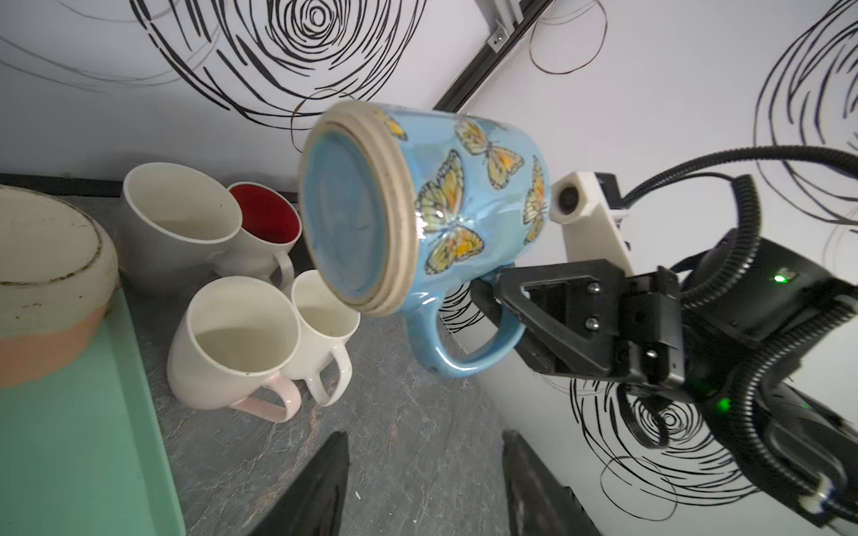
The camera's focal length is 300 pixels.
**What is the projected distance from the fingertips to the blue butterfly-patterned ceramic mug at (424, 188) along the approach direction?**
About 3.9 centimetres along the axis.

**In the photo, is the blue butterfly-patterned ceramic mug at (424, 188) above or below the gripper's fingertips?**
In the photo, the blue butterfly-patterned ceramic mug at (424, 188) is above the gripper's fingertips.

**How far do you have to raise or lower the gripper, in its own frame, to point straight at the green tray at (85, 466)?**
Shift 11.3 centimetres down to line up.

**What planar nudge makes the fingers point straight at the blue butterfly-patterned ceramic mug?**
Adjust 0.0 centimetres to the left and 6.6 centimetres up.

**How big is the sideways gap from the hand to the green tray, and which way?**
23.1 centimetres to the left, roughly.

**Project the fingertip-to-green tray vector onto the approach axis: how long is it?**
Approximately 6.3 centimetres.

